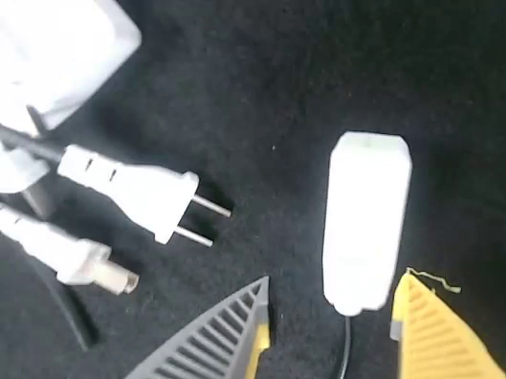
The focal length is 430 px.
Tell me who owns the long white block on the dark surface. I can't tell who owns it from the photo.
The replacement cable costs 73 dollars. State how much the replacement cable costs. The replacement cable costs 73 dollars.
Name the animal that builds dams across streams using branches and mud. The beaver
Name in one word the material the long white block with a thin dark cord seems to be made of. Plastic
Quick one: is the item at [365, 211] under 2 in wide? Yes.
How long is the item at [365, 211], as best you can tell? Roughly is fine. 2 in.
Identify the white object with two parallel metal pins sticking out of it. It is an electrical power plug.
Estimate depth: the item at [365, 211]. Roughly is fine. 5 in.
